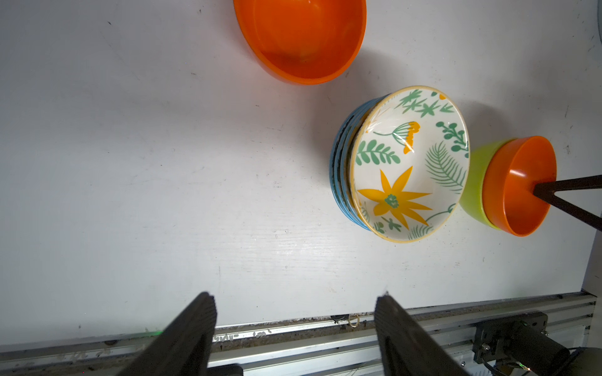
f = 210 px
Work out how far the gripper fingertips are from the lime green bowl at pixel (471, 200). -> 11.1 inches
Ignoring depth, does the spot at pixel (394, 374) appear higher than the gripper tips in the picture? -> no
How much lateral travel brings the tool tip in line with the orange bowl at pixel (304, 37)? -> right 0.3 inches
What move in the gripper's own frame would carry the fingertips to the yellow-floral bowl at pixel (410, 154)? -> right 4.7 inches, up 0.6 inches and forward 5.8 inches
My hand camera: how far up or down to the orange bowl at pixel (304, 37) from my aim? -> up 4.6 inches
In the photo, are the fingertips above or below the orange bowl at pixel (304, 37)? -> below
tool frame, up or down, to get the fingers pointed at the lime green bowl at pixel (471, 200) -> down
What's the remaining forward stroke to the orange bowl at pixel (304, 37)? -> 7.5 inches
